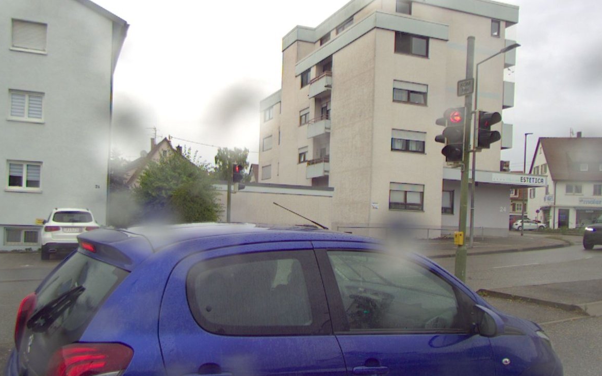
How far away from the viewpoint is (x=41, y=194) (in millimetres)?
18961

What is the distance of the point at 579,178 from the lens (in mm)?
72057

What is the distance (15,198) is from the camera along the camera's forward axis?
1856 centimetres

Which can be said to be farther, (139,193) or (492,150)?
(492,150)

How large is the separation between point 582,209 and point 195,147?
67248 mm

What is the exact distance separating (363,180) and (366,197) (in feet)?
3.18

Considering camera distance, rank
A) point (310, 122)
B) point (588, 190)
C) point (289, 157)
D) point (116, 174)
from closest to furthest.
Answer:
point (310, 122), point (289, 157), point (116, 174), point (588, 190)

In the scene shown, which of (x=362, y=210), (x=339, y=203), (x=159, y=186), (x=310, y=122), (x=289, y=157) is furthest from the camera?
(x=289, y=157)

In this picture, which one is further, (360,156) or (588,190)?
(588,190)

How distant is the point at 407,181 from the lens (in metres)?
31.2

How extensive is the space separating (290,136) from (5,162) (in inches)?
947

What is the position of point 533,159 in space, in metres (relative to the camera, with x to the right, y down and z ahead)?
(33.63, -3.93, 78.98)

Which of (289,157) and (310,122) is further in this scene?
(289,157)

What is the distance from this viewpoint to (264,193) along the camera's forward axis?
20048mm

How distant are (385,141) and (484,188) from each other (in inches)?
377

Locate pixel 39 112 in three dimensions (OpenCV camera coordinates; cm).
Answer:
(-1027, -289, 1923)

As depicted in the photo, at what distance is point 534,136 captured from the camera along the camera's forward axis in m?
78.2

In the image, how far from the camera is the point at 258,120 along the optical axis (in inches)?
2064

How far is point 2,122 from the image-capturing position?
18515 mm

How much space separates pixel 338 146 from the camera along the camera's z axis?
33.3 meters

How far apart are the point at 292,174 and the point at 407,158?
422 inches

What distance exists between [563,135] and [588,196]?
984cm

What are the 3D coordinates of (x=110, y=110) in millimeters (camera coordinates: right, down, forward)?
(-7740, -3029, 20095)
